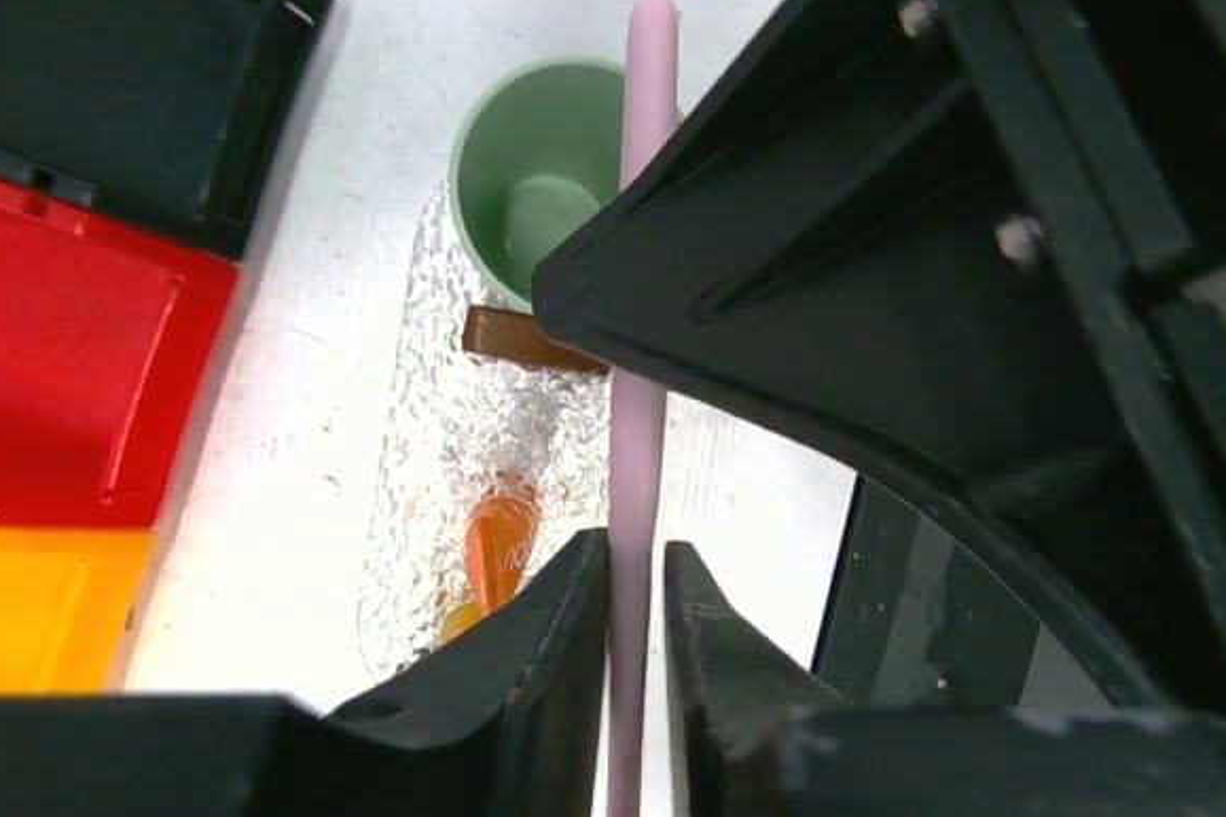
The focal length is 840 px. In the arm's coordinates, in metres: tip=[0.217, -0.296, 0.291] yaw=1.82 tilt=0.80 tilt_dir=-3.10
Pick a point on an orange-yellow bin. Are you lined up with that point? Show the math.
Orange-yellow bin: at (62, 583)
Going straight down, the gripper lands at: (634, 556)
Gap right in the picture ≈ -0.205 m
Gap up in the picture ≈ -0.055 m
Picture right, in the arm's axes = (cos(yaw), sin(yaw)) = (cos(1.82), sin(1.82)) = (-0.247, 0.969)
Picture up, in the arm's axes = (-sin(yaw), cos(yaw)) = (-0.969, -0.247)
Move = gap right · picture right + gap up · picture up = -0.205 · (-0.247, 0.969) + (-0.055) · (-0.969, -0.247) = (0.104, -0.185) m
Target = tip + move = (0.217, -0.296) + (0.104, -0.185) = (0.321, -0.481) m
Distance to move = √(0.104² + (-0.185)²) = 0.212 m
Lined up (within 0.02 m)? 0.212 ≥ 0.02, so no
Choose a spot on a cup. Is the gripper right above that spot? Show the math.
Cup: at (536, 144)
Going straight down, the gripper lands at: (634, 556)
Gap right in the picture ≈ -0.007 m
Gap up in the picture ≈ 0.126 m
Picture right, in the arm's axes = (cos(yaw), sin(yaw)) = (cos(1.82), sin(1.82)) = (-0.247, 0.969)
Picture up, in the arm's axes = (-sin(yaw), cos(yaw)) = (-0.969, -0.247)
Move = gap right · picture right + gap up · picture up = -0.007 · (-0.247, 0.969) + 0.126 · (-0.969, -0.247) = (-0.120, -0.038) m
Target = tip + move = (0.217, -0.296) + (-0.120, -0.038) = (0.097, -0.334) m
Distance to move = √((-0.120)² + (-0.038)²) = 0.126 m
Lined up (within 0.02 m)? 0.126 ≥ 0.02, so no
